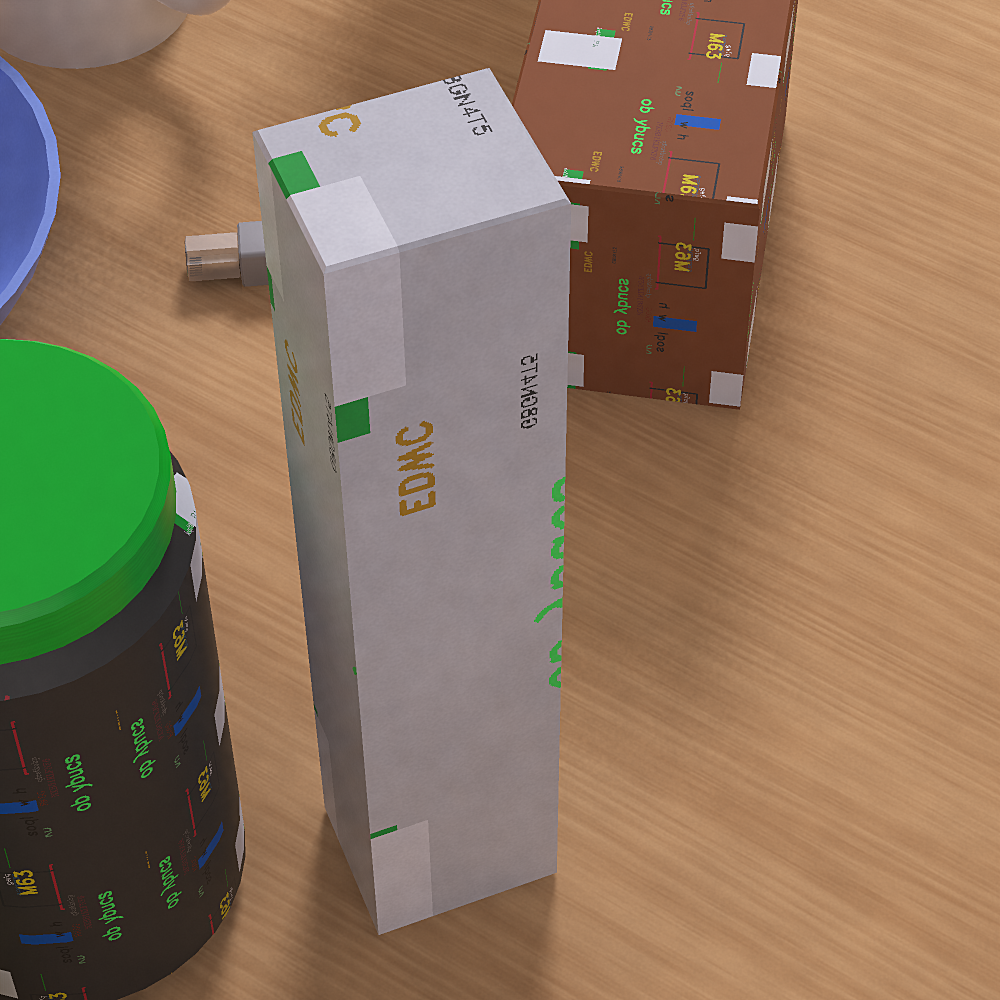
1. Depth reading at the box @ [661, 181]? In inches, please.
Looking through the camera, the box @ [661, 181] is about 25.3 in away.
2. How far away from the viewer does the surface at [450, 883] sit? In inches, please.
The estimated depth of the surface at [450, 883] from the camera is 23.1 in.
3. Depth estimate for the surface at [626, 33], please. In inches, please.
In camera coordinates, the surface at [626, 33] has a depth of 26.7 in.
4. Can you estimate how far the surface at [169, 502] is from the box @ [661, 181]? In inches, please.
Measured point to point, the box @ [661, 181] and the surface at [169, 502] are 7.8 in apart.
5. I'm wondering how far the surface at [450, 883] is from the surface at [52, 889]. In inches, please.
The Euclidean distance from the surface at [52, 889] to the surface at [450, 883] measures 3.8 in.
